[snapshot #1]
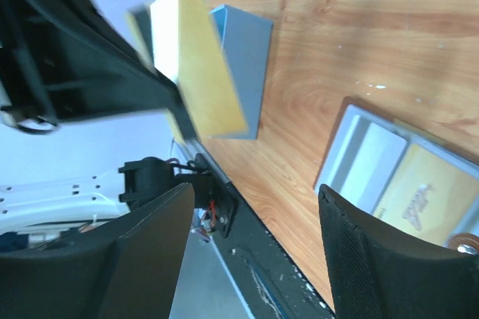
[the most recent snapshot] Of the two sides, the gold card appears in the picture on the right.
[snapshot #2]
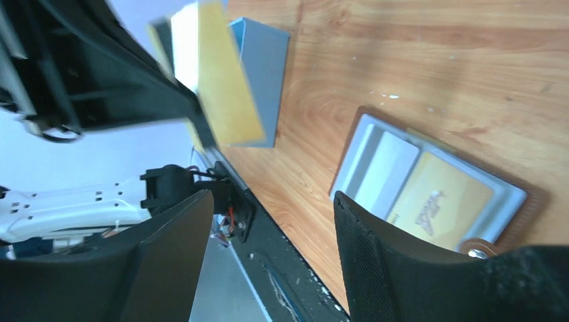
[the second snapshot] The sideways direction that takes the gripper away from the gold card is left.
